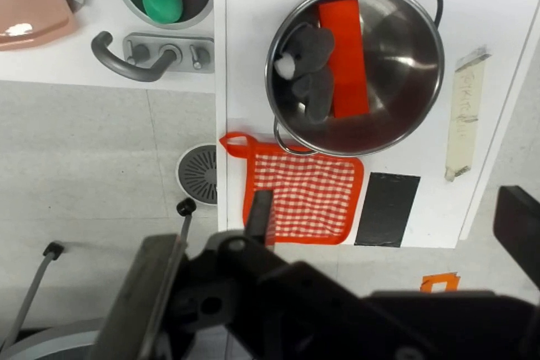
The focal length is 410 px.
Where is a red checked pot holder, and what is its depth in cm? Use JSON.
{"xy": [315, 181], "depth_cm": 37.0}
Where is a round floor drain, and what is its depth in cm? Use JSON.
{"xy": [196, 176], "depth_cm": 129.4}
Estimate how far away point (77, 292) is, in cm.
157.6
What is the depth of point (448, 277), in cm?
158.2
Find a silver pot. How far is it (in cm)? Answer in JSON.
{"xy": [404, 56], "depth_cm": 30.6}
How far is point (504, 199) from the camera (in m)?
0.154
